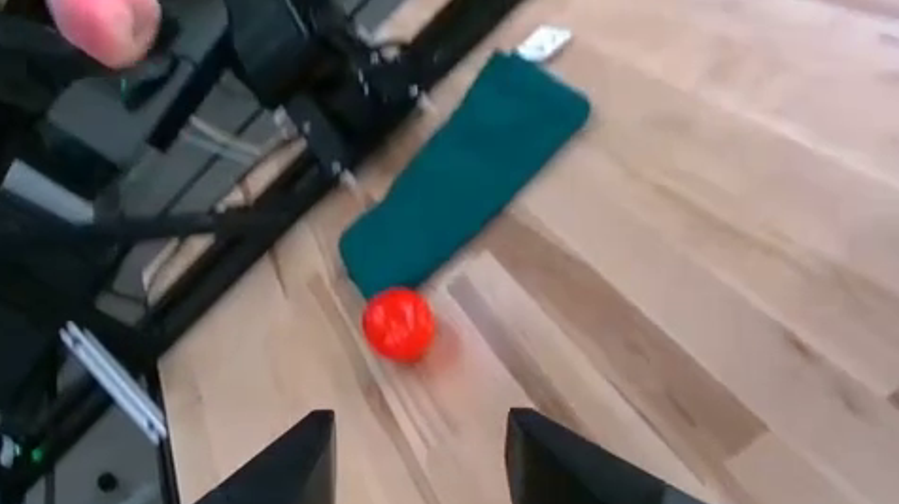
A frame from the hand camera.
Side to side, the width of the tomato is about 5.1 centimetres.
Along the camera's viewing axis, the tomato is 44.1 centimetres out.
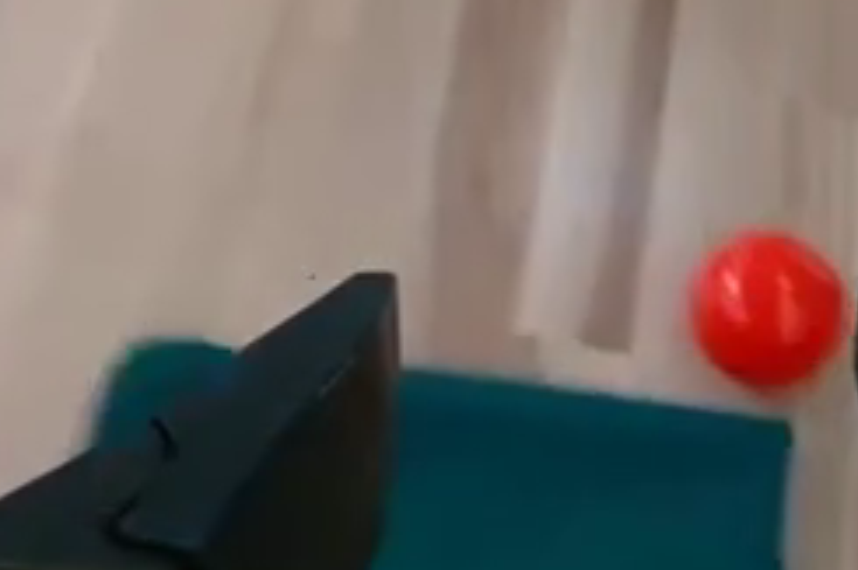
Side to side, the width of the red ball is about 5.4 centimetres.
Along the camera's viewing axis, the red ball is 40.5 centimetres out.
